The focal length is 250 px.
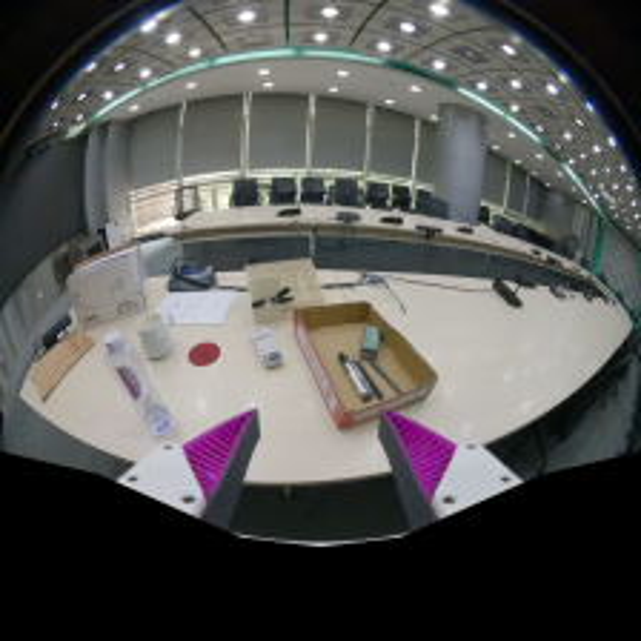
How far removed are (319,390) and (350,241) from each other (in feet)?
5.90

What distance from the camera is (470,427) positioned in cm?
44.5

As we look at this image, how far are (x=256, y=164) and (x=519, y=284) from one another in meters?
5.10

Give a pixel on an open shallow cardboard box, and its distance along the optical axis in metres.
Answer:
(364, 364), 0.608 metres

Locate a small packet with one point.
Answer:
(267, 350)

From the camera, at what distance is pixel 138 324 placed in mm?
523

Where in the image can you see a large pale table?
[487,359]

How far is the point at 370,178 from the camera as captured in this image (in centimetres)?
517.9

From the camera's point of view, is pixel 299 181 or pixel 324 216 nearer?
pixel 324 216

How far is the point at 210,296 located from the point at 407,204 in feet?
19.09

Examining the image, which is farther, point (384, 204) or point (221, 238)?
point (384, 204)

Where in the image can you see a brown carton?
[279,281]

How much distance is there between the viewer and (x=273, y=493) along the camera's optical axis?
3.667 ft

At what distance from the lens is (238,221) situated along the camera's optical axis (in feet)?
6.19

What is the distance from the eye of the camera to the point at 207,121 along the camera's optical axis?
11.283 feet

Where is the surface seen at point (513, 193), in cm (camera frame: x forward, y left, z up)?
(580.4, -670.2, 440.7)

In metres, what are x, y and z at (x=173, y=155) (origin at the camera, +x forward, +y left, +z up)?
(3.611, 3.103, 3.400)

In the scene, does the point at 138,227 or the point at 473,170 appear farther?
the point at 138,227

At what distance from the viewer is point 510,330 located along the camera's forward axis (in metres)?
0.78

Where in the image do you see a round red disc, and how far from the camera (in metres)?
(204, 353), 0.600 metres

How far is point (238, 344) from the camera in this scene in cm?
64.2

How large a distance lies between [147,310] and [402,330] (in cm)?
88.1

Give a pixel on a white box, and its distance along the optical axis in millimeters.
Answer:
(110, 287), 611 millimeters
